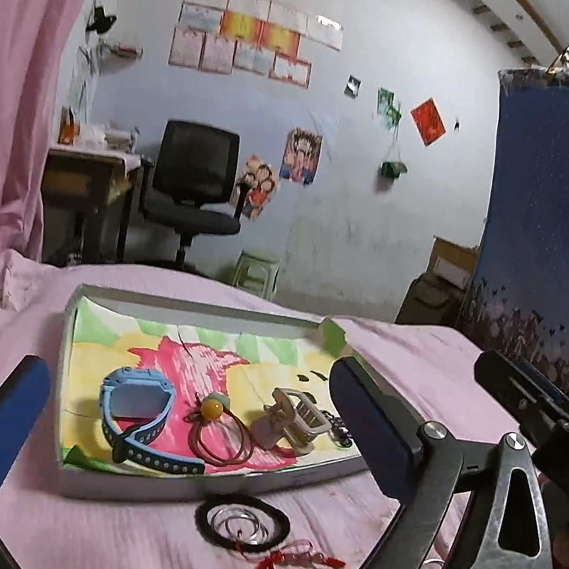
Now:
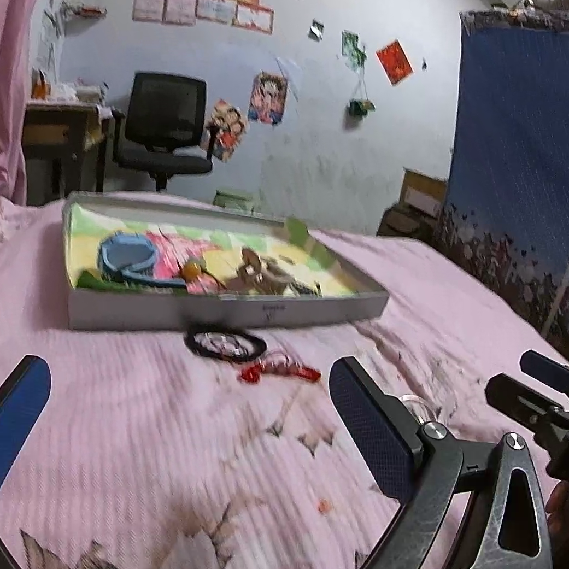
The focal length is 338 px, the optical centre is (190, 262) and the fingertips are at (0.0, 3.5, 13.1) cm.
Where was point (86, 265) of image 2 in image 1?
[87, 395]
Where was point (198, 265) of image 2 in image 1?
[219, 403]
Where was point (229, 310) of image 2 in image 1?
[251, 482]
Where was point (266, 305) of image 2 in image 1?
[295, 474]
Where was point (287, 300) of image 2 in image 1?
[320, 465]
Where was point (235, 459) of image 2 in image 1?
out of view
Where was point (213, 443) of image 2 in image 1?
out of view
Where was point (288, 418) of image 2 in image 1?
out of view
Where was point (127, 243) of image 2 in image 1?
[136, 383]
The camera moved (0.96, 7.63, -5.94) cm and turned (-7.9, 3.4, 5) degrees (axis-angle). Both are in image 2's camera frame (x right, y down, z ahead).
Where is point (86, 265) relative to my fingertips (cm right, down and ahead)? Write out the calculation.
Same point in image 1: (87, 395)
Lens distortion: too large to triangulate
Depth ≈ 31.6 cm
Right of the camera ≈ -10.1 cm
Down from the camera ≈ 0.2 cm
Offset = (right, down, depth) − fingertips = (-10.1, 0.2, 31.6) − (0.0, 3.5, 13.1) = (-10.1, -3.3, 18.5) cm
Is that point where the fingertips would close? no
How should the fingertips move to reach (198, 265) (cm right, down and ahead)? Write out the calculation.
Same point in image 1: (219, 403)
Lens distortion: too large to triangulate
Depth ≈ 33.4 cm
Right of the camera = (x − centre x) × depth ÷ focal length = (198 − 190) × 33.4 ÷ 338 = 0.8 cm
Down from the camera = (y − centre y) × depth ÷ focal length = (265 − 262) × 33.4 ÷ 338 = 0.3 cm
Offset = (right, down, depth) − fingertips = (0.8, 0.3, 33.4) − (0.0, 3.5, 13.1) = (0.8, -3.2, 20.3) cm
Is that point where the fingertips would close? no
